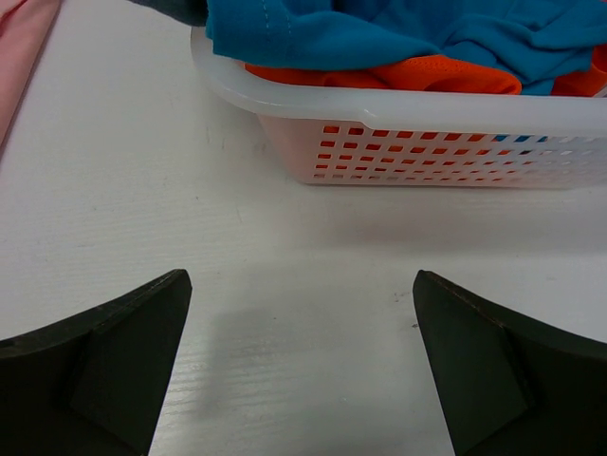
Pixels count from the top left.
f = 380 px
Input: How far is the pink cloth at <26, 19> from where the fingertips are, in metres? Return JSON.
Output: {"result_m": 0.301}
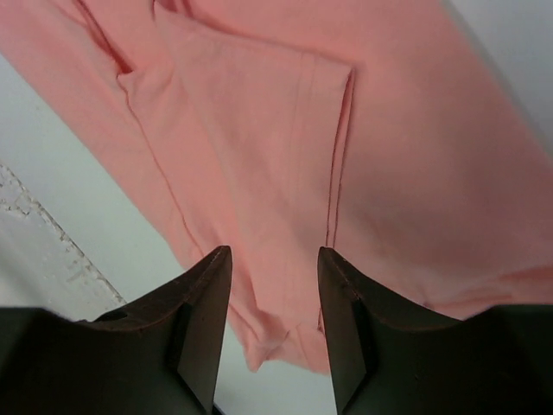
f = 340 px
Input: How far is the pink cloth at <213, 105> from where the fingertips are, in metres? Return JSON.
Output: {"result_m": 0.101}
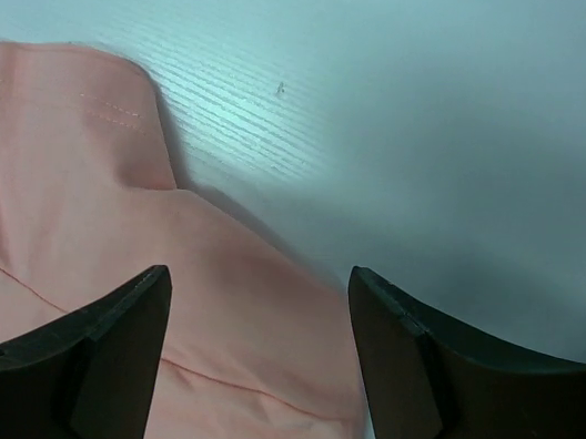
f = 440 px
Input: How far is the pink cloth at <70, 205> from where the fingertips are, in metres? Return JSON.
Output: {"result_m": 0.113}
